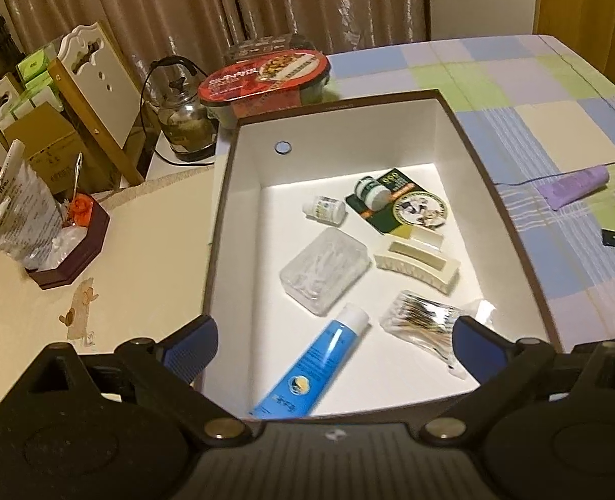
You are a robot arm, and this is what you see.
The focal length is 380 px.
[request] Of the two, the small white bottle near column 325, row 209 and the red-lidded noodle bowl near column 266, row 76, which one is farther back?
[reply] red-lidded noodle bowl
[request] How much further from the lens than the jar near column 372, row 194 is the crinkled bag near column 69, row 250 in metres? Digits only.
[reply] 0.408
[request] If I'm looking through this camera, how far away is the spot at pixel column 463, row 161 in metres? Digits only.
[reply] 0.353
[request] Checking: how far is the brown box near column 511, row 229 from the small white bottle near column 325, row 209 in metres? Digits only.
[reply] 0.220
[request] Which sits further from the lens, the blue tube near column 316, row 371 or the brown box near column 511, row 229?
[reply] blue tube
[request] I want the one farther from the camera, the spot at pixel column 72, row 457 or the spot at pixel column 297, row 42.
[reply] spot at pixel column 297, row 42
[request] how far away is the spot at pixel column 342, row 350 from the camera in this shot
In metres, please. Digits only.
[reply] 0.331
